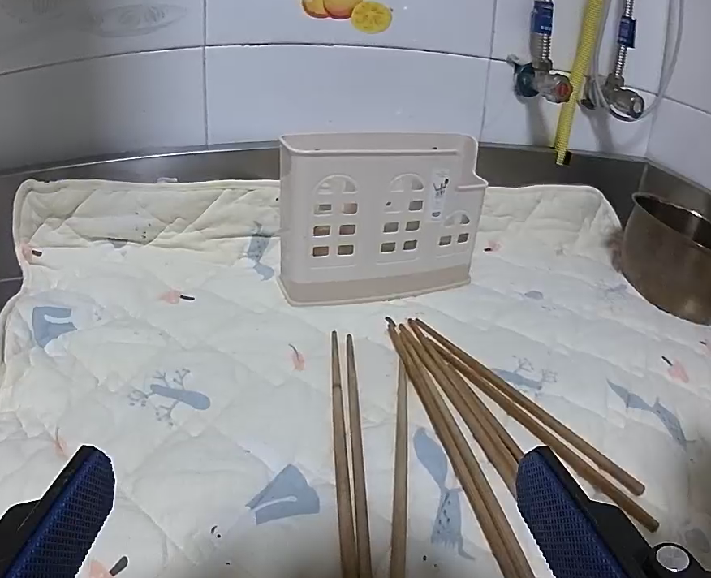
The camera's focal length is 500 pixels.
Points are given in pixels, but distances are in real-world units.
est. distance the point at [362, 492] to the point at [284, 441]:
6 centimeters
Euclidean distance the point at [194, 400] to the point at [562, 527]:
29 centimeters
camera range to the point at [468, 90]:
56 centimeters
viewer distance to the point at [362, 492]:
28 centimeters
